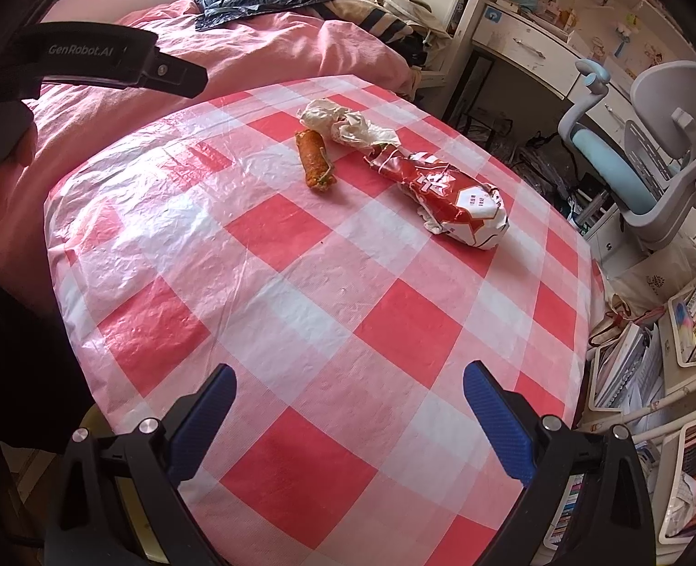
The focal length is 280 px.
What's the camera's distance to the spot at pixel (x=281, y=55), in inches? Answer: 13.2
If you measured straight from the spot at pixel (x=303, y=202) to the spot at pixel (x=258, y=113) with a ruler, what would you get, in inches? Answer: 6.4
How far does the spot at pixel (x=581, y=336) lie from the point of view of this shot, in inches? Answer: 7.9
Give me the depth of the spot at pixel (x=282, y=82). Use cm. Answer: 34.5
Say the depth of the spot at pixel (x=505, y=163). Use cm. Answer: 110.8
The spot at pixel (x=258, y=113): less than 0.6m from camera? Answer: yes
